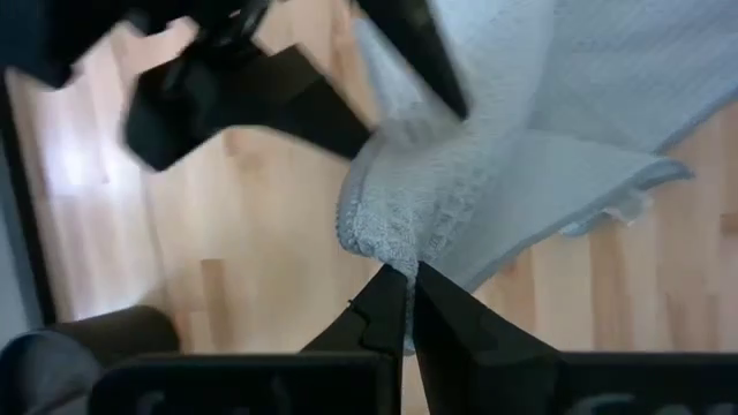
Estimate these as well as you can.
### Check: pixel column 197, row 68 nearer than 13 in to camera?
Yep.

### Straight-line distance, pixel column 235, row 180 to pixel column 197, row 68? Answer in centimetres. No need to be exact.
22 cm.

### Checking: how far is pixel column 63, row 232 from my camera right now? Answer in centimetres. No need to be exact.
39 cm.

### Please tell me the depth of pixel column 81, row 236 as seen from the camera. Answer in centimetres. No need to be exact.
38 cm.

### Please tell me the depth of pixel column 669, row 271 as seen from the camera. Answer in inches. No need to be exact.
11 in.

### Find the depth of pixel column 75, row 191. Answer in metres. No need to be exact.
0.38 m.

